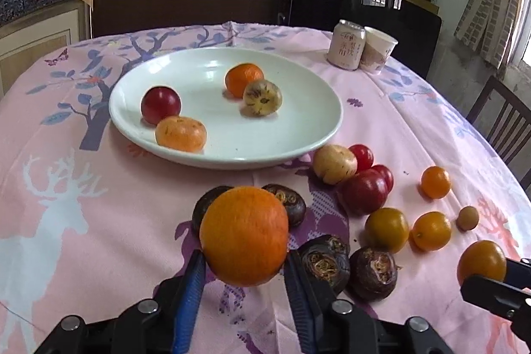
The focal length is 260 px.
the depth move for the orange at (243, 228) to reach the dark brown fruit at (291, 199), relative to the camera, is farther
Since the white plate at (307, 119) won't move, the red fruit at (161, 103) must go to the right in the image to meet it.
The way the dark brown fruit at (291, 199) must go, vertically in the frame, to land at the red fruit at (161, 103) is up.
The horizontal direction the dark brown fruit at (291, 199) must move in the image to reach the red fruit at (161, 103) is left.
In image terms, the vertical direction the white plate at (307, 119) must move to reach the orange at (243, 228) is down.
